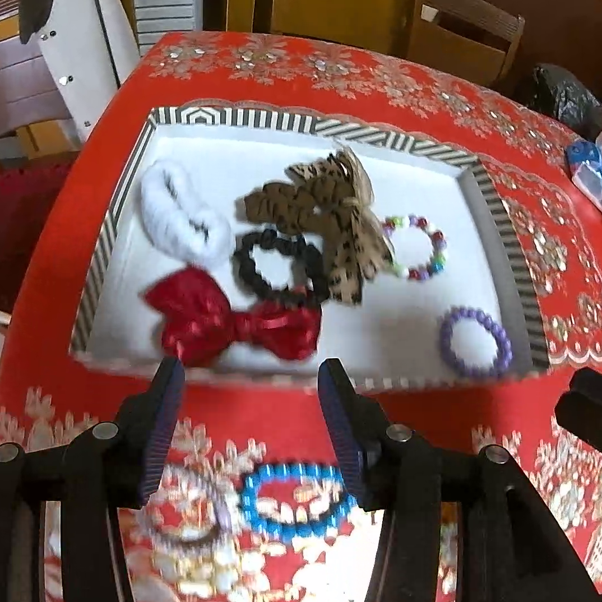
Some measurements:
Spin the picture half a turn in its own plane. Which side of the brown scrunchie seen at column 330, row 203 is the red bow on then, right or left?

Right

If the black scrunchie seen at column 296, row 249 should be pushed toward the red bow, do the fingers go on its right or left side in the camera image?

Right

If the photo were read like a map with north at the top, which of the red bow or the white fluffy scrunchie seen at column 184, row 228 would be further north?

The white fluffy scrunchie

A point further along the ray from the black scrunchie seen at column 296, row 249 past the white fluffy scrunchie seen at column 184, row 228 lies on which side of the white fluffy scrunchie seen at column 184, row 228, left or right?

Left

